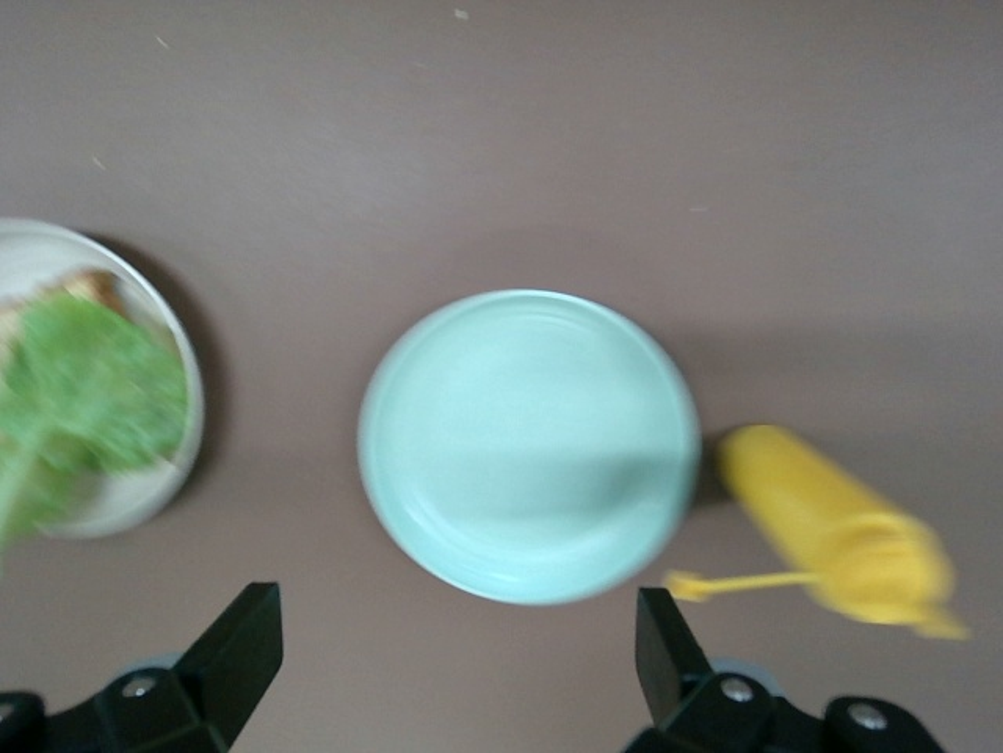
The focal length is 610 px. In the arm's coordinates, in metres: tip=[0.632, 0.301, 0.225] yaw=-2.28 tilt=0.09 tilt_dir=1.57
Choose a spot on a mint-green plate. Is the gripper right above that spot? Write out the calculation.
Mint-green plate: at (530, 432)
Where the gripper would land: (509, 411)
Offset right in the picture ~ 0.013 m
Offset up in the picture ~ -0.014 m
Picture right, in the arm's axes = (cos(yaw), sin(yaw)) = (cos(-2.28), sin(-2.28)) = (-0.651, -0.759)
Picture up, in the arm's axes = (-sin(yaw), cos(yaw)) = (0.759, -0.651)
Move = offset right * picture right + offset up * picture up = 0.013 * (-0.651, -0.759) + (-0.014) * (0.759, -0.651) = (-0.019, -0.001) m
Target = tip + move = (0.632, 0.301) + (-0.019, -0.001) = (0.613, 0.300) m
Length of the move = sqrt((-0.019)**2 + (-0.001)**2) = 0.019 m
Lined up (within 0.02 m)? 0.019 < 0.02, so yes
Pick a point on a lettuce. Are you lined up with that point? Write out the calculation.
Lettuce: at (91, 392)
Where the gripper would land: (509, 411)
Offset right in the picture ~ -0.249 m
Offset up in the picture ~ 0.020 m
Picture right, in the arm's axes = (cos(yaw), sin(yaw)) = (cos(-2.28), sin(-2.28)) = (-0.651, -0.759)
Picture up, in the arm's axes = (-sin(yaw), cos(yaw)) = (0.759, -0.651)
Move = offset right * picture right + offset up * picture up = -0.249 * (-0.651, -0.759) + 0.020 * (0.759, -0.651) = (0.177, 0.176) m
Target = tip + move = (0.632, 0.301) + (0.177, 0.176) = (0.809, 0.477) m
Length of the move = sqrt(0.177**2 + 0.176**2) = 0.250 m
Lined up (within 0.02 m)? 0.250 >= 0.02, so no
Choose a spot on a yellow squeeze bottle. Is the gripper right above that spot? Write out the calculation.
Yellow squeeze bottle: at (865, 557)
Where the gripper would land: (509, 411)
Offset right in the picture ~ 0.150 m
Offset up in the picture ~ -0.028 m
Picture right, in the arm's axes = (cos(yaw), sin(yaw)) = (cos(-2.28), sin(-2.28)) = (-0.651, -0.759)
Picture up, in the arm's axes = (-sin(yaw), cos(yaw)) = (0.759, -0.651)
Move = offset right * picture right + offset up * picture up = 0.150 * (-0.651, -0.759) + (-0.028) * (0.759, -0.651) = (-0.119, -0.096) m
Target = tip + move = (0.632, 0.301) + (-0.119, -0.096) = (0.513, 0.205) m
Length of the move = sqrt((-0.119)**2 + (-0.096)**2) = 0.153 m
Lined up (within 0.02 m)? 0.153 >= 0.02, so no
